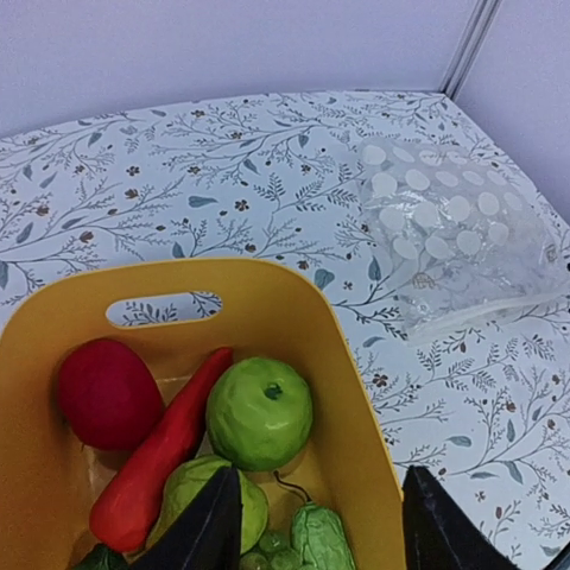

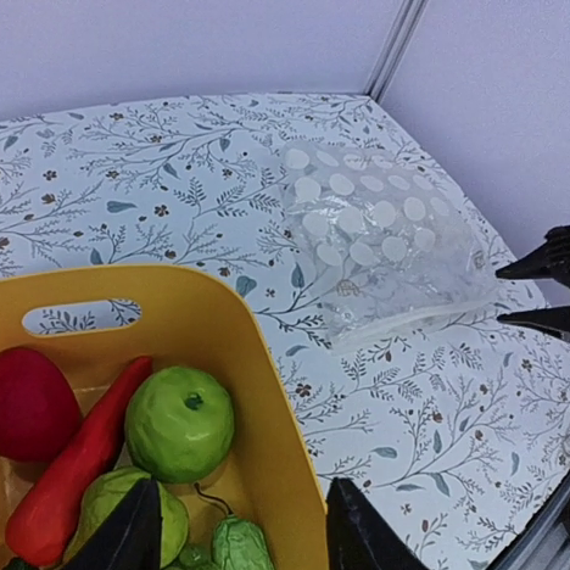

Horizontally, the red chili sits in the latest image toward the left.
